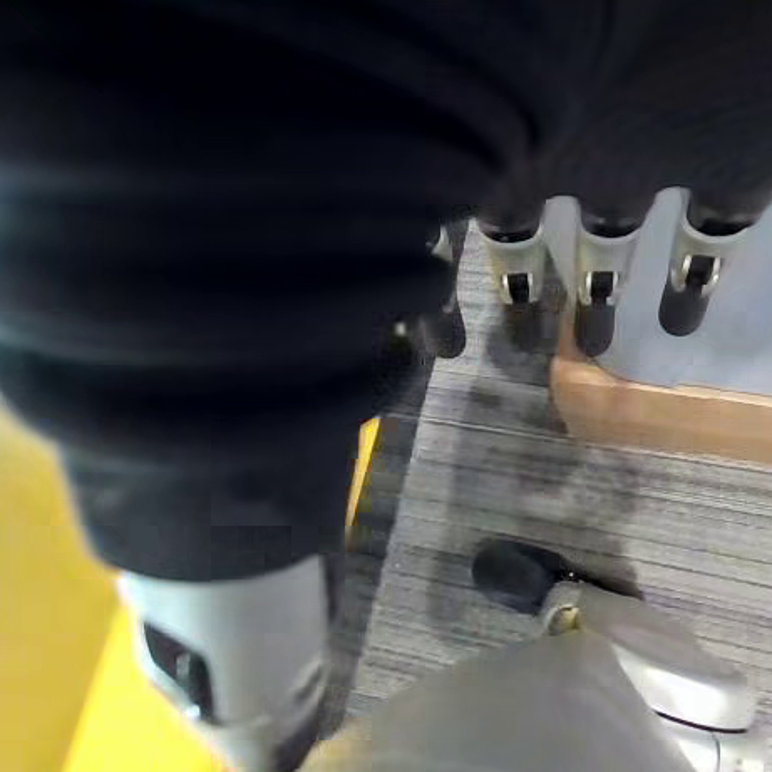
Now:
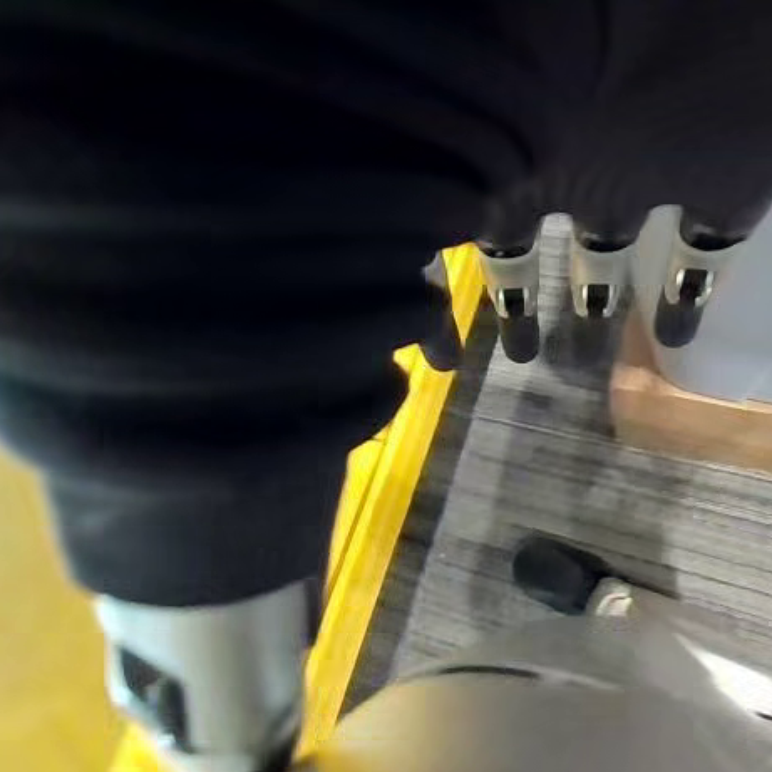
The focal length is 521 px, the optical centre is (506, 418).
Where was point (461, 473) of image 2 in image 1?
[411, 479]
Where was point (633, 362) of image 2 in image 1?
[570, 356]
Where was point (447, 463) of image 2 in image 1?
[395, 470]
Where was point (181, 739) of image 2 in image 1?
on the gripper
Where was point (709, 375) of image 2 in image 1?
[648, 364]
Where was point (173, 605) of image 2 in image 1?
on the gripper
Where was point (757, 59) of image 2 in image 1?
on the gripper
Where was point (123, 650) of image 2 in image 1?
on the gripper
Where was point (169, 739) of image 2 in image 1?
on the gripper
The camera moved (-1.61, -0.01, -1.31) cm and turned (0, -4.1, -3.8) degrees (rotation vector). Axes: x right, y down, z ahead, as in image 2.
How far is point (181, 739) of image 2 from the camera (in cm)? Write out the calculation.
Same point in image 1: it moves with the camera, so can't triangulate
Estimated depth ≈ 7.1 cm
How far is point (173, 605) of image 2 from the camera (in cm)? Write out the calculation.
Same point in image 1: it moves with the camera, so can't triangulate
Estimated depth ≈ 6.2 cm
